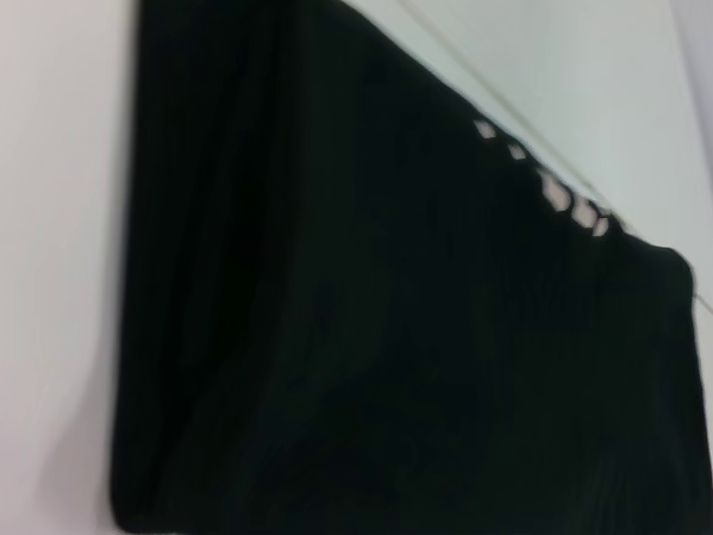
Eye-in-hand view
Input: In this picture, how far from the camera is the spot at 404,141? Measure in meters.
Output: 0.326 m
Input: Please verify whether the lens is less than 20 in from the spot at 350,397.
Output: yes
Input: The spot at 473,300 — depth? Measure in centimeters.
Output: 34.4 cm
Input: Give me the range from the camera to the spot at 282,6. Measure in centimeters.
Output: 27.6 cm
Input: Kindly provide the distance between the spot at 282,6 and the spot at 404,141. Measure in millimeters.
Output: 82 mm
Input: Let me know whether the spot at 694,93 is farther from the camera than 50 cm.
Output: yes
